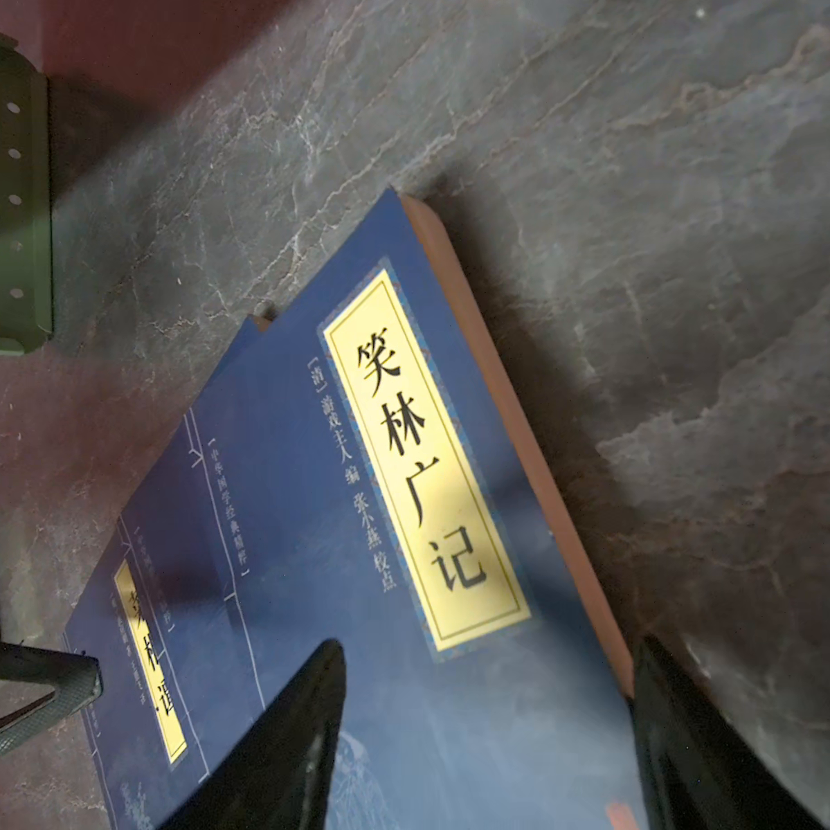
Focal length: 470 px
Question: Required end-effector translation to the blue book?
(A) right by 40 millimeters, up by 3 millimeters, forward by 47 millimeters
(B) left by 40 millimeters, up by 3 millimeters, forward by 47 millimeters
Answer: B

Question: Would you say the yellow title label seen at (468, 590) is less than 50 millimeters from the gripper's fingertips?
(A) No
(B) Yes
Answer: B

